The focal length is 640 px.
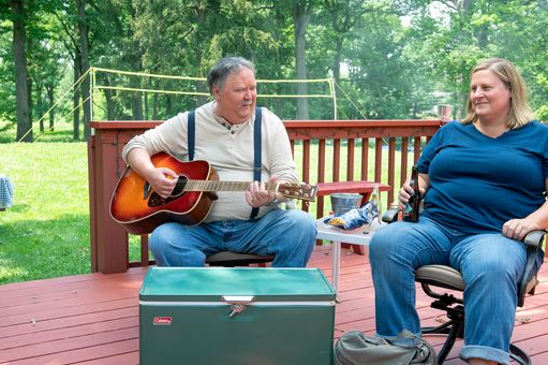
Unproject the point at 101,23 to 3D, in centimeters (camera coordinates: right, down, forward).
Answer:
(-530, -489, 1947)

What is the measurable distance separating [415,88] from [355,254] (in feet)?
70.5

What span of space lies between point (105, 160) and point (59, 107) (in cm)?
2420

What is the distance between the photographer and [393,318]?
2286 millimetres

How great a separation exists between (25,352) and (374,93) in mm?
23930

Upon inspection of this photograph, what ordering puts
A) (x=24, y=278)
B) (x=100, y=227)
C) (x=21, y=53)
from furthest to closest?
1. (x=21, y=53)
2. (x=24, y=278)
3. (x=100, y=227)

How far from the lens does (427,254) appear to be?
7.67ft

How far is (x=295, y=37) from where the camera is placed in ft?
65.7

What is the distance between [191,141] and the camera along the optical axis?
2.77 m

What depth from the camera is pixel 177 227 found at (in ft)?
8.66

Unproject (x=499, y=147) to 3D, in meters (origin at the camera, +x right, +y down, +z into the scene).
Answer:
(0.85, -0.13, 2.44)

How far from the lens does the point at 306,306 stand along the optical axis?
211 centimetres

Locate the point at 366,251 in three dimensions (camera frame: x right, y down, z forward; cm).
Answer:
(63, 47, 441)

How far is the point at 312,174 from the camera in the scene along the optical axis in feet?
33.7

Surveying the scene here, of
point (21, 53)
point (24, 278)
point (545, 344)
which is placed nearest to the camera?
point (545, 344)

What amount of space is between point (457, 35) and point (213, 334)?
60.7 feet

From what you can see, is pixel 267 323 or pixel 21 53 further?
pixel 21 53

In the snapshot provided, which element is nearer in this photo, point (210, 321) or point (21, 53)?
point (210, 321)

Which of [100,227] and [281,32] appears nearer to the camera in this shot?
[100,227]

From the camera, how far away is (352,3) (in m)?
23.8

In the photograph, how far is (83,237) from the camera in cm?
599

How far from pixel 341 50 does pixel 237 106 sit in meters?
22.9

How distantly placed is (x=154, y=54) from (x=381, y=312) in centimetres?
1561
